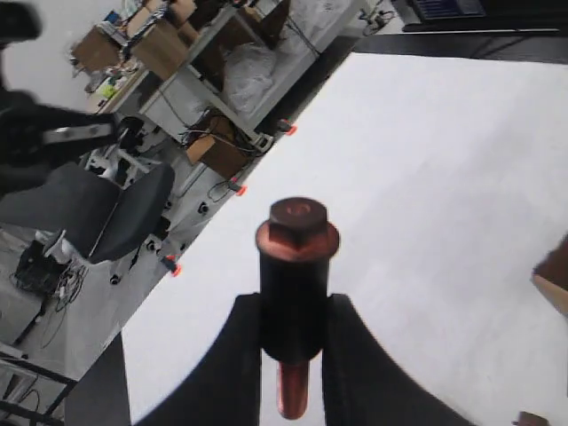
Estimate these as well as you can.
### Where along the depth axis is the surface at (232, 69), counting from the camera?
About 9.3 feet from the camera.

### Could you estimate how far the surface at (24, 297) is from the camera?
Somewhere near 11.0 feet.

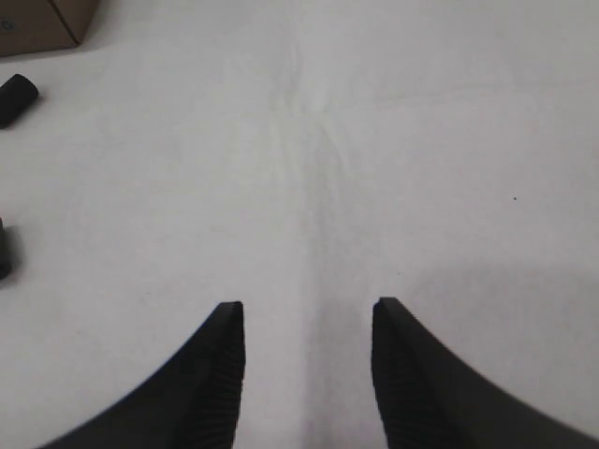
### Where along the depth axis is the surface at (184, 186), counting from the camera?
About 0.8 feet from the camera.

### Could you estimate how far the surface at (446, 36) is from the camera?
Somewhere near 1.0 feet.

